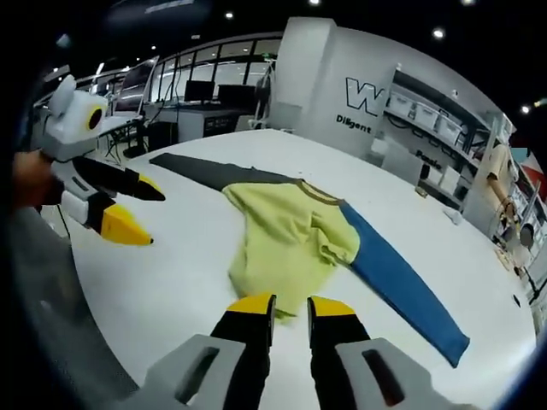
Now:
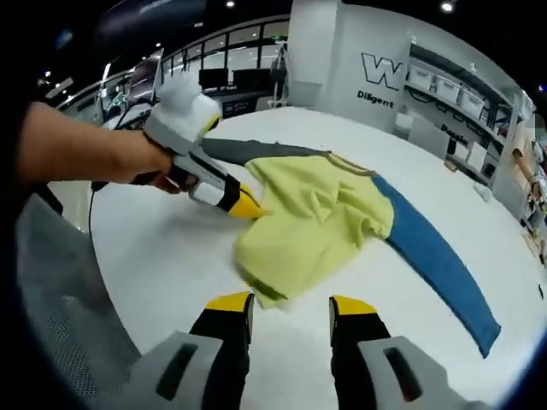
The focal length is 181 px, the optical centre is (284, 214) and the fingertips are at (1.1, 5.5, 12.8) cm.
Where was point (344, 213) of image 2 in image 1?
[316, 239]
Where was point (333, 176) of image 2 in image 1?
[306, 204]
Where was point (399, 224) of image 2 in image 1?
[364, 250]
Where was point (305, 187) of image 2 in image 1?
[282, 213]
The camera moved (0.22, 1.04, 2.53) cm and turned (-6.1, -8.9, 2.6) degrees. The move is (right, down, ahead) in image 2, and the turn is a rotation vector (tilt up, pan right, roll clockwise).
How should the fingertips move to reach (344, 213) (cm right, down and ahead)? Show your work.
Same point in image 1: (316, 239)
Lens distortion: small
Corrected for the turn = (316, 239) rotated by (6.1, 8.9, -2.6) degrees = (346, 218)
Parallax in y = 218 - 213 = 5 px, too small to triangulate
Depth by eye ≈ 25.1 cm
Right of the camera ≈ 8.6 cm
Down from the camera ≈ -0.2 cm
Offset = (right, down, depth) - fingertips = (8.6, -0.2, 25.1) - (1.1, 5.5, 12.8) = (7.5, -5.7, 12.3) cm
Between the fingers? no
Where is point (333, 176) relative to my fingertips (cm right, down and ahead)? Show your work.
Same point in image 1: (306, 204)
Lens distortion: small
Corrected for the turn = (306, 204) rotated by (6.1, 8.9, -2.6) degrees = (335, 182)
Parallax in y = 182 - 176 = 6 px, too small to triangulate
Depth by eye ≈ 28.5 cm
Right of the camera ≈ 8.1 cm
Down from the camera ≈ -6.2 cm
Offset = (right, down, depth) - fingertips = (8.1, -6.2, 28.5) - (1.1, 5.5, 12.8) = (7.0, -11.7, 15.7) cm
Between the fingers? no
